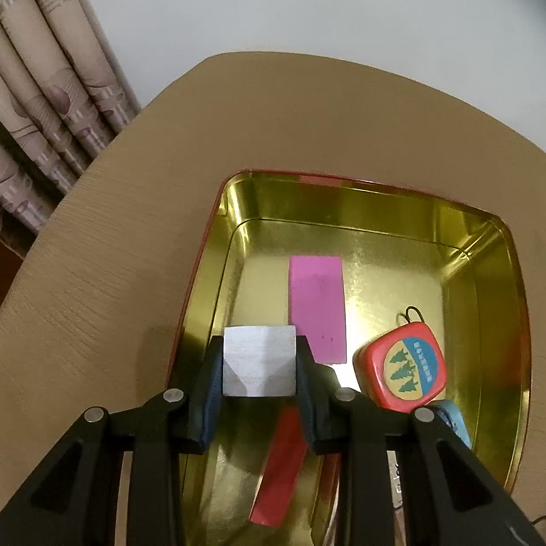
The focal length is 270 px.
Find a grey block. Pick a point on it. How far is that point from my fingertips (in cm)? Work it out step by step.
Where the fingertips would meet: pixel (258, 342), depth ≈ 13.1 cm
Grey block: pixel (258, 361), depth ≈ 11.0 cm
Forward = object depth - fingertip depth = 11.0 - 13.1 = -2.1 cm
Right of the fingertips ≈ 0.0 cm
Down from the fingertips ≈ 0.3 cm
Total distance = sqrt(forward^2 + right^2 + down^2) = sqrt((-2.1)^2 + 0.0^2 + 0.3^2) = 2.1 cm
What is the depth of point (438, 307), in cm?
14.6
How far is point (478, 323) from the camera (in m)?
0.136
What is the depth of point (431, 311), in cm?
14.6
